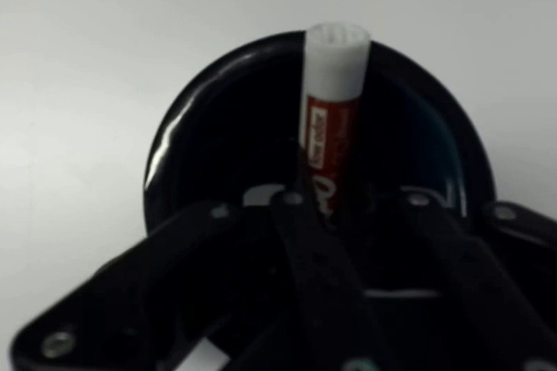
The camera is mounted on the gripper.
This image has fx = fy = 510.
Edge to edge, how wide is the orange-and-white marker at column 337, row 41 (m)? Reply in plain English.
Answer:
Width-wise, the orange-and-white marker at column 337, row 41 comes in at 0.017 metres.
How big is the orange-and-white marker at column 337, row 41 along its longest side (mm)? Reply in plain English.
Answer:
Tip to tip, the orange-and-white marker at column 337, row 41 measures about 62 millimetres.
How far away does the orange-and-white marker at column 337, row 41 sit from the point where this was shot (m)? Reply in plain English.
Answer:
The distance from the camera to the orange-and-white marker at column 337, row 41 is 0.147 metres.
